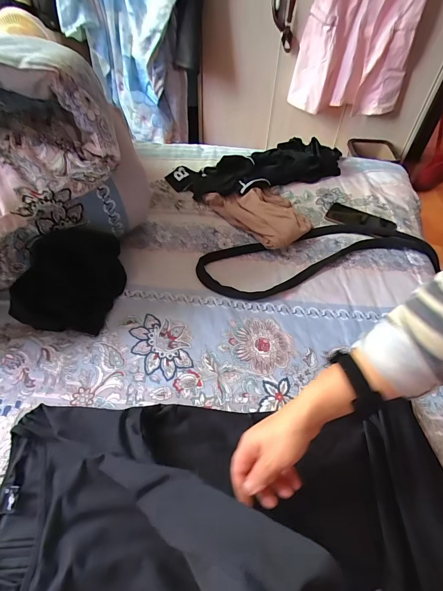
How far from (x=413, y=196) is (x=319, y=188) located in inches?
9.71

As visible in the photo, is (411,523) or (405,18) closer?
(411,523)

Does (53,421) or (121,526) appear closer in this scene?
(121,526)

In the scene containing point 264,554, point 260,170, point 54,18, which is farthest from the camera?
point 54,18

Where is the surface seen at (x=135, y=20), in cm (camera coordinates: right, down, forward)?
(-35.9, -114.6, 135.1)

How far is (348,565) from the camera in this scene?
387mm

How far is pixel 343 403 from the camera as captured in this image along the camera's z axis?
0.363 m

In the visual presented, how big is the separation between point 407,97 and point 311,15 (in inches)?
22.32

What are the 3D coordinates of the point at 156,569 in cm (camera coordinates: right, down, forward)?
(-7.8, 32.6, 38.5)

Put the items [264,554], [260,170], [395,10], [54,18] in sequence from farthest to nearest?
[54,18]
[395,10]
[260,170]
[264,554]

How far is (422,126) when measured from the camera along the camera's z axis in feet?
5.188

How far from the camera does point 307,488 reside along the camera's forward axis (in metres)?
0.447

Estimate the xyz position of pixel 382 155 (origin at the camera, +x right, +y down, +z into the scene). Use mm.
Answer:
(819, -709, 1643)

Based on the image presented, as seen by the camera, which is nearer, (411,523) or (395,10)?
(411,523)

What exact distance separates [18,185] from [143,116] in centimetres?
133.4

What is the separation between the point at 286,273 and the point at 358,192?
15.09 inches

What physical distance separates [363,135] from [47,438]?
5.796 ft

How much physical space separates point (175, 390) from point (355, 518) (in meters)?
0.303

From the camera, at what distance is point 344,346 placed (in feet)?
1.949

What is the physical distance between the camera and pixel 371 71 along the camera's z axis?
4.447 ft

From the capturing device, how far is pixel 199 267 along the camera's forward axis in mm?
684

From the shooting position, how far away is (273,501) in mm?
392

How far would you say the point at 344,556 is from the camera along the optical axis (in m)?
0.393
